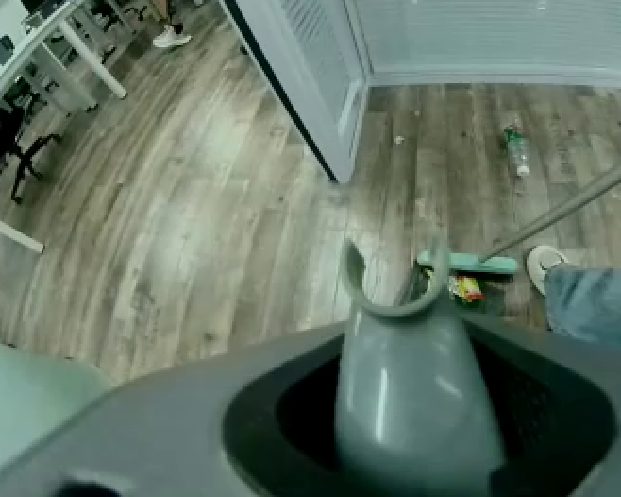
closer one? the spot at (276, 312) / the grey dustpan handle at (401, 363)
Reply in plain English.
Answer: Checking the spot at (276, 312) against the grey dustpan handle at (401, 363), the one with less depth is the grey dustpan handle at (401, 363).
Which is farther from the spot the photo was taken from, the spot at (537, 293) or the spot at (499, 97)? Reply in plain English.
Answer: Depth comparison of the spot at (537, 293) and the spot at (499, 97): the farther is the spot at (499, 97).
Say the depth of the spot at (370, 17). (Unit: cm) Roughly is fine. Reply in plain English.
Answer: Relative to the camera, the spot at (370, 17) sits at a depth of 73 cm.
Figure out whether the spot at (168, 40) or the spot at (229, 214) is nearer the camera. Reply in plain English.
Answer: Comparing how far the spot at (229, 214) and the spot at (168, 40) are from the camera, the nearer is the spot at (229, 214).
How long would a straight line from the grey dustpan handle at (401, 363) to the spot at (168, 40) be, in cm? Roughly is fine. Reply in plain English.
Answer: distance from the grey dustpan handle at (401, 363) to the spot at (168, 40) is roughly 285 cm
